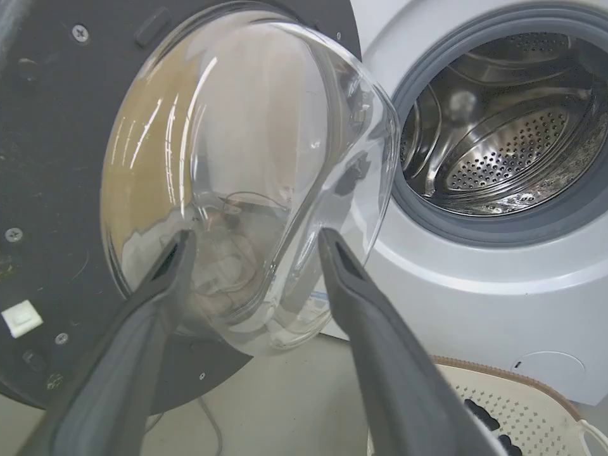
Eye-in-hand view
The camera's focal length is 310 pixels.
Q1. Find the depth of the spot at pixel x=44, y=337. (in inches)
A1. 6.6 inches

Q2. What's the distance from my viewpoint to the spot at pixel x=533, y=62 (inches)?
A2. 26.8 inches

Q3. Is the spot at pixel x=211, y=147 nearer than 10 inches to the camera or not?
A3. yep

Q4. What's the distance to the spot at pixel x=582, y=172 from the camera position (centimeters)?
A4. 48.8 centimeters

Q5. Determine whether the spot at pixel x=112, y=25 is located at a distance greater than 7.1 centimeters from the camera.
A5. yep

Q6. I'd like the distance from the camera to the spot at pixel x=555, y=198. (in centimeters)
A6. 52.1 centimeters

